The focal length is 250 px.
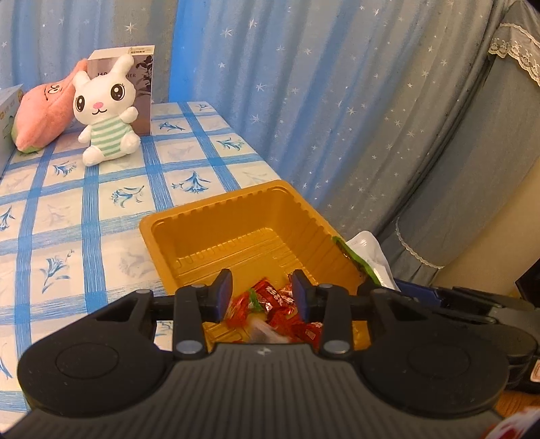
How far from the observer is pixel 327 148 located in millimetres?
937

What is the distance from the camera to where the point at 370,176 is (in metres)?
1.092

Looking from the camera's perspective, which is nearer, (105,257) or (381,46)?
(105,257)

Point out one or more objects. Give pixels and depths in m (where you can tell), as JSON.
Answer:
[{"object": "pink plush", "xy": [44, 111]}, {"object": "golden plastic tray", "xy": [216, 220], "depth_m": 0.313}, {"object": "white plush bunny", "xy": [105, 111], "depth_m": 0.336}, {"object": "grey carton", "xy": [142, 84], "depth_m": 0.397}]

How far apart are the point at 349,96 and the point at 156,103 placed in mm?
636

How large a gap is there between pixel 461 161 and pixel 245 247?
3.081 ft

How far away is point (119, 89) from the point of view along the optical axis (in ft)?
1.092

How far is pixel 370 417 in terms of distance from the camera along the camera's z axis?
0.035 m

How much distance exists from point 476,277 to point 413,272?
384 mm

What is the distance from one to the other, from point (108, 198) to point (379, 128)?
998 mm

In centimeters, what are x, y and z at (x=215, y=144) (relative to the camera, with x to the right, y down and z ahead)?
(-9.9, -14.4, 50.7)

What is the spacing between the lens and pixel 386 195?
1120 millimetres

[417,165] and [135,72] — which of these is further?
[417,165]

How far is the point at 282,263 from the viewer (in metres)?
0.339

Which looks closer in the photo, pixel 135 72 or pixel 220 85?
pixel 135 72

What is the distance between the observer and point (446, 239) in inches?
35.45

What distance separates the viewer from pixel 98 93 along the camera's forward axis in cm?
31.6

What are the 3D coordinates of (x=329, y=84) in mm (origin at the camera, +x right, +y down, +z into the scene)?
(218, -425, 734)
